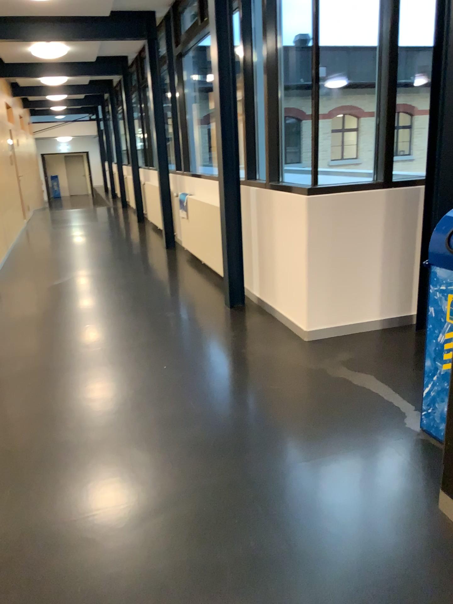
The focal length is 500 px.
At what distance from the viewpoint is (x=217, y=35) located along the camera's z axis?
4.07 m

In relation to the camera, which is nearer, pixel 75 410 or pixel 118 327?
pixel 75 410

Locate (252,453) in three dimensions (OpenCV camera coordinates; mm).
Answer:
(129, 754, 2389)

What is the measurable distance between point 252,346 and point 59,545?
6.73 feet

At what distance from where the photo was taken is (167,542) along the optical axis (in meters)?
1.86

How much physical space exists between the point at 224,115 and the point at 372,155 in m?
1.31

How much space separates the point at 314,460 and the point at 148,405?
1042mm

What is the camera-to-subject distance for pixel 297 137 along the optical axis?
178 inches

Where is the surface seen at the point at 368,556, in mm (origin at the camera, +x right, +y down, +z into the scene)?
(501, 919, 1757)

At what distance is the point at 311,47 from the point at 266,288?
1.89 meters

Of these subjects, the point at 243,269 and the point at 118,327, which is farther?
the point at 243,269

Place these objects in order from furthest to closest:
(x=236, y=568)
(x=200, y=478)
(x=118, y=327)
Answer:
1. (x=118, y=327)
2. (x=200, y=478)
3. (x=236, y=568)

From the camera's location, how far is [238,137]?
418 centimetres

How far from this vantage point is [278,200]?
12.5 ft

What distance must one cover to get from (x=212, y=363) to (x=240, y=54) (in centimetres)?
244

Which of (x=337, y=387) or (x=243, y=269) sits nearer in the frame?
(x=337, y=387)

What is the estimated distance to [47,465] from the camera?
7.82 ft

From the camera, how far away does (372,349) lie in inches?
139

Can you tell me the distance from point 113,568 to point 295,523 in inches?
27.1

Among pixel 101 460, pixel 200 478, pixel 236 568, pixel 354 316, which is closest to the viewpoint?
pixel 236 568

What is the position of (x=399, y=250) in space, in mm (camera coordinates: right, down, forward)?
(1304, -341, 3760)

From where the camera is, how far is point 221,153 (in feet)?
14.0

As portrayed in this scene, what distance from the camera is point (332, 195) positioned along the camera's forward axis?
3473 millimetres
